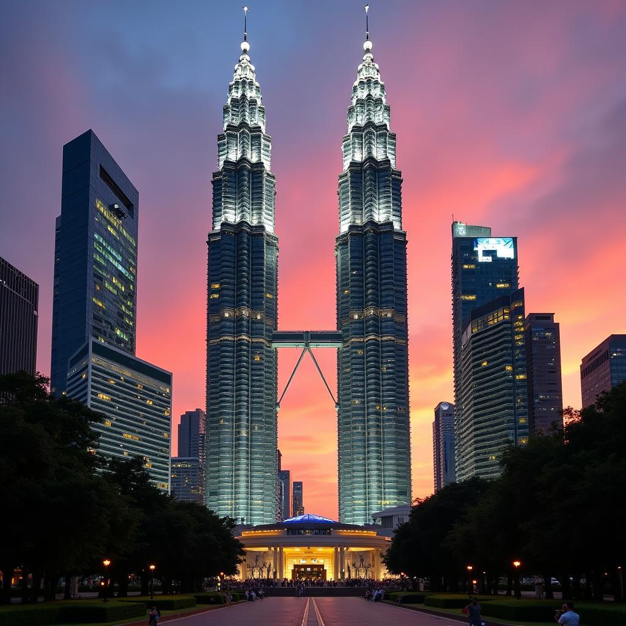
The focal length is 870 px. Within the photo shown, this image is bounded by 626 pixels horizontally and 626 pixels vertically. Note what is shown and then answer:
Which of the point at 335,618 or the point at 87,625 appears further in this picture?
the point at 335,618

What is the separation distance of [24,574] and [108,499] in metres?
20.8

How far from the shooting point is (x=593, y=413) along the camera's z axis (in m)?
76.9

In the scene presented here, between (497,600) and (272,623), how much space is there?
20.4 meters

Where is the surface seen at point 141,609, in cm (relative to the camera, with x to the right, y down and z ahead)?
(-1305, 2258, 6606)

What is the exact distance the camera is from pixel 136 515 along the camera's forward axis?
77062 millimetres

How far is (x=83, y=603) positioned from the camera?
6159cm

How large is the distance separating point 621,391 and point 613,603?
16.4 m

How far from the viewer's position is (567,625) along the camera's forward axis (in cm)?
3077

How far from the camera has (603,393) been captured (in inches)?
3081

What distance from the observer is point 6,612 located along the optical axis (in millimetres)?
48844

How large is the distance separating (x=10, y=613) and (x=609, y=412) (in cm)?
4968

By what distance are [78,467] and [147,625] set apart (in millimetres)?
19326

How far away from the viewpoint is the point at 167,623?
203 feet

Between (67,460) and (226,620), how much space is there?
19934 mm

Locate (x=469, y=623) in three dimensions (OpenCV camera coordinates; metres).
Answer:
(8.71, 17.26, 48.22)

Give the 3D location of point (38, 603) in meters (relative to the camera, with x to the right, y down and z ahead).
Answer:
(-20.37, 21.59, 64.50)

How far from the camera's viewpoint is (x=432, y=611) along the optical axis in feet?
258

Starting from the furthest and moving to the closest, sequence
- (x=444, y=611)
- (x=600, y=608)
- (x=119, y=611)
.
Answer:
(x=444, y=611) → (x=119, y=611) → (x=600, y=608)

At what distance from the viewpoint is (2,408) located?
63000 millimetres

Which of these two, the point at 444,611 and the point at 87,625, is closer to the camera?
the point at 87,625

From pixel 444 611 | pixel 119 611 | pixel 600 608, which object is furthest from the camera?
pixel 444 611
